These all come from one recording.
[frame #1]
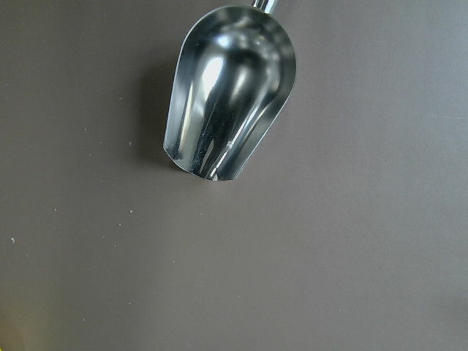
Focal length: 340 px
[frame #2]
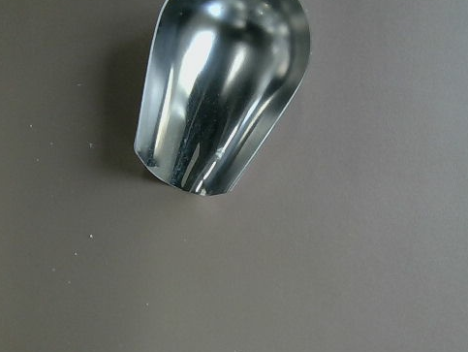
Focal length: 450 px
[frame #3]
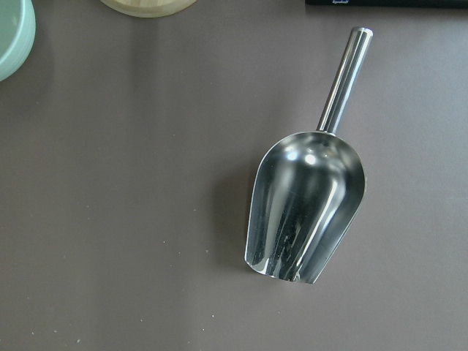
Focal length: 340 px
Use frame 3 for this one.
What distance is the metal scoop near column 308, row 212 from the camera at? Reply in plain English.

The photo places the metal scoop near column 308, row 212 at a depth of 32.2 cm.

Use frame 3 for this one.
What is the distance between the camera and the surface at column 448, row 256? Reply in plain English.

Measured from the camera, the surface at column 448, row 256 is 34.5 cm away.

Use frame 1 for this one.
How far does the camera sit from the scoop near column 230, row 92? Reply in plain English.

The scoop near column 230, row 92 has a depth from the camera of 30.0 cm.

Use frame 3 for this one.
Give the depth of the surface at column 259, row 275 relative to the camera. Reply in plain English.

The camera sees the surface at column 259, row 275 at a depth of 33.9 cm.

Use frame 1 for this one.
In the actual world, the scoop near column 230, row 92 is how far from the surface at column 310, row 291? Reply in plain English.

The segment joining the scoop near column 230, row 92 and the surface at column 310, row 291 has a length of 20.3 cm.

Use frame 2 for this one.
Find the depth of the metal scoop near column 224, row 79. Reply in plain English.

The metal scoop near column 224, row 79 is at a depth of 30.3 cm.

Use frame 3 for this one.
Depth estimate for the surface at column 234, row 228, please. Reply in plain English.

Seen from the camera, the surface at column 234, row 228 lies at a depth of 34.0 cm.

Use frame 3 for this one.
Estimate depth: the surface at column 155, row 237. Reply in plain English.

The surface at column 155, row 237 lies at roughly 33.8 cm from the camera.

